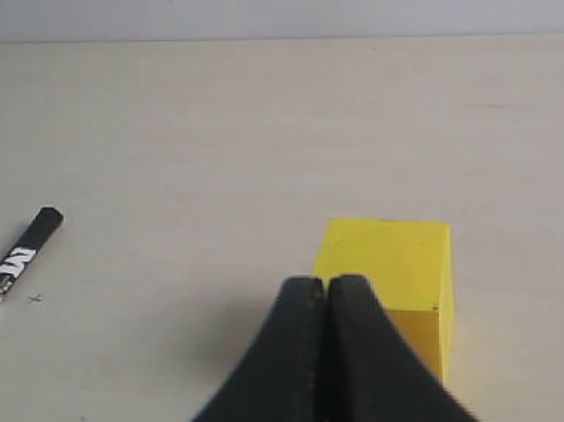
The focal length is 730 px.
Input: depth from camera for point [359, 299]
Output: Roughly 10.8 centimetres.
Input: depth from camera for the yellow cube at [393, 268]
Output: Roughly 31.2 centimetres.
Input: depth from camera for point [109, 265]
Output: Roughly 43.8 centimetres.
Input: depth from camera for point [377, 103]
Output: Roughly 55.6 centimetres.
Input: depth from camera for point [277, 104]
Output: Roughly 57.5 centimetres.
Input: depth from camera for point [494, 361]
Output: Roughly 33.9 centimetres.
